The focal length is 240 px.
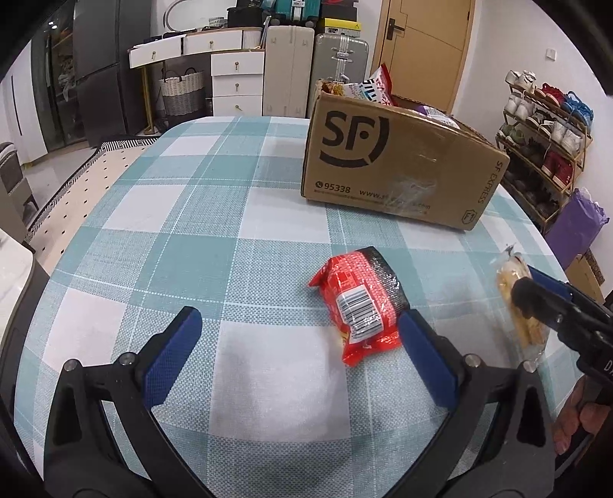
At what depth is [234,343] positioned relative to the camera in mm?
117

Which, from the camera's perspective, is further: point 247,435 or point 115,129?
point 115,129

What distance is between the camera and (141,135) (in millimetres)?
1370

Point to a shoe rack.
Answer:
[544, 138]

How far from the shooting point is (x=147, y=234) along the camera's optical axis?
164 millimetres

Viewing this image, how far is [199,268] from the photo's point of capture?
0.488 feet

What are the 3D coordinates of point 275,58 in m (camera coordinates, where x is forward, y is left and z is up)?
(1.126, 0.154, 1.144)

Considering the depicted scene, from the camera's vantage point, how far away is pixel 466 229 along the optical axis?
0.20 metres

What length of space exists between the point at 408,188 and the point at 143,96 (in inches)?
80.09

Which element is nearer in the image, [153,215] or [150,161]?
[153,215]

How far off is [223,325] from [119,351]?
0.231ft

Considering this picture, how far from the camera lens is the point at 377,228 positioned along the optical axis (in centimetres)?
19.6

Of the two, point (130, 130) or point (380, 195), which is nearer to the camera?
point (380, 195)

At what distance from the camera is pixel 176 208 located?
0.620 feet

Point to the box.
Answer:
(399,168)

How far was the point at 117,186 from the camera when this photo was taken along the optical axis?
0.676 feet

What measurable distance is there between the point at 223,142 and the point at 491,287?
1.170 ft

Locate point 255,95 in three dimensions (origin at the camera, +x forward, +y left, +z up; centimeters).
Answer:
(131.5, 29.4, 96.7)

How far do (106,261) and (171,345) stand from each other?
0.419 ft
